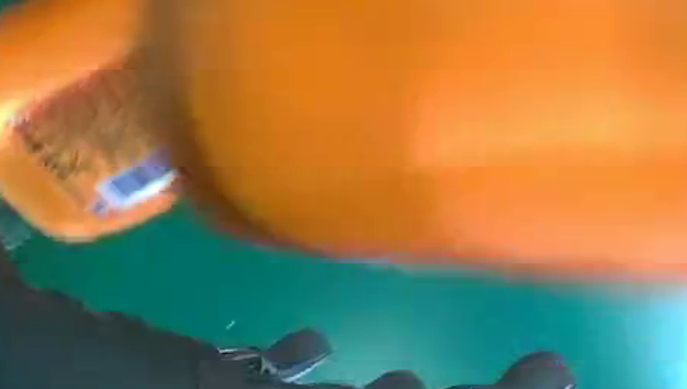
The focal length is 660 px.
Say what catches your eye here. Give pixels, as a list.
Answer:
- orange bottle (607, 50)

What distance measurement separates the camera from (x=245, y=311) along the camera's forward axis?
391 millimetres

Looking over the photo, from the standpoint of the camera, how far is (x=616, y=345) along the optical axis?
0.50 metres

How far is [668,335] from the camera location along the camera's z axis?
507 millimetres

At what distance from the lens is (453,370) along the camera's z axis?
463 millimetres
